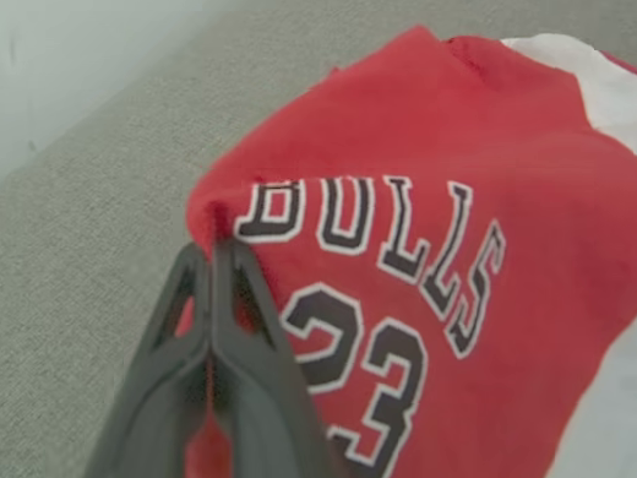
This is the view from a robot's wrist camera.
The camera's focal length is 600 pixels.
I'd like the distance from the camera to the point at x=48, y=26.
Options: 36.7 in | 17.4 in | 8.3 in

17.4 in

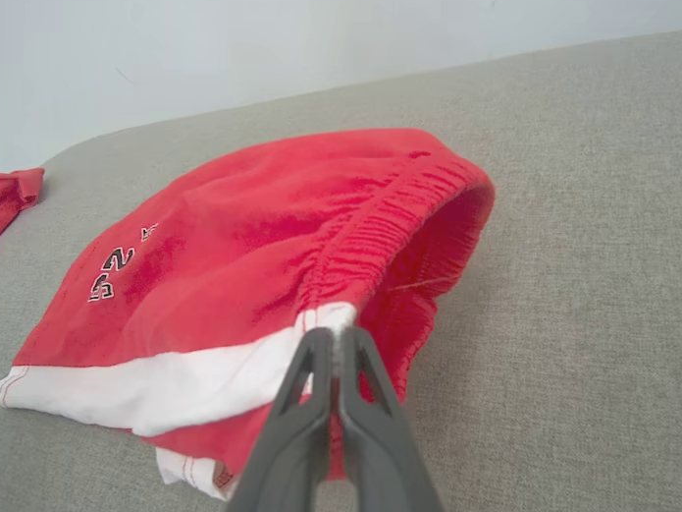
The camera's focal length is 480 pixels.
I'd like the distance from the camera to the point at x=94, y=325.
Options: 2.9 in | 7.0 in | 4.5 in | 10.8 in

10.8 in

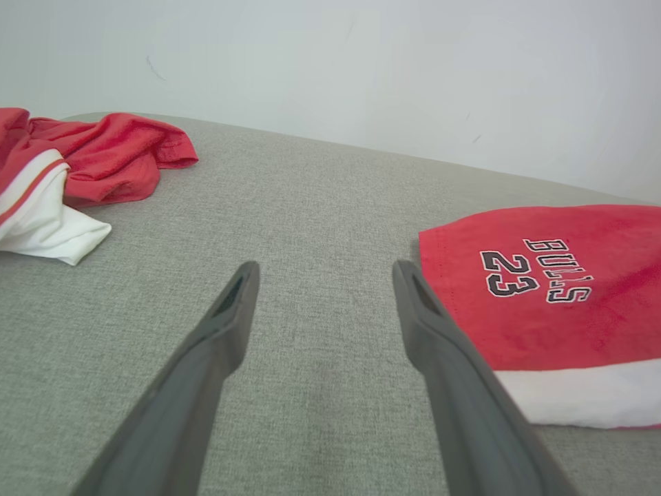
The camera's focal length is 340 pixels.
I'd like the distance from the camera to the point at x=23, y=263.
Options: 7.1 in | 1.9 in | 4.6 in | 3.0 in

7.1 in

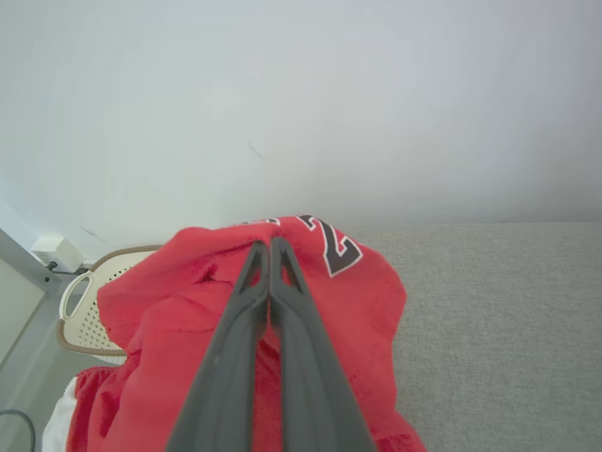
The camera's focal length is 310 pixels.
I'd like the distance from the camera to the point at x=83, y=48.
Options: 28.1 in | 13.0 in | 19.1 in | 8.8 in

13.0 in

